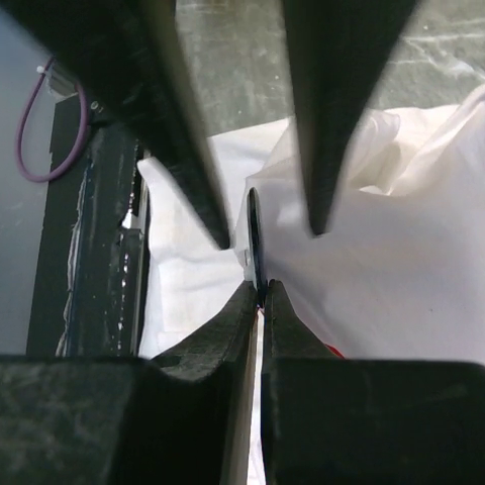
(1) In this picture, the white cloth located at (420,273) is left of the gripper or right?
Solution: Right, as far as I can tell.
